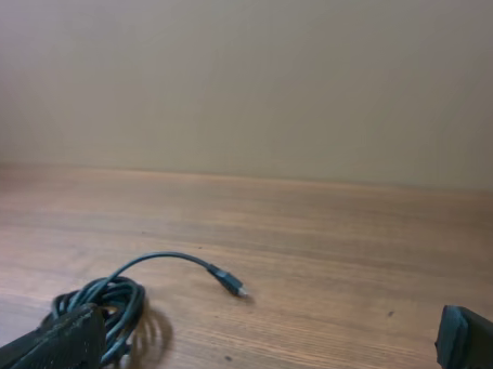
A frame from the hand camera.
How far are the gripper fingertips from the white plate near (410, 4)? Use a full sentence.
There isn't a white plate in this view.
Which way, and how far, should the hand shift sideways to be centered on the plug near (229, 282)? Use a full sentence.
I need to move sideways to line up with the plug near (229, 282), and the move is 5.2 centimetres to the left.
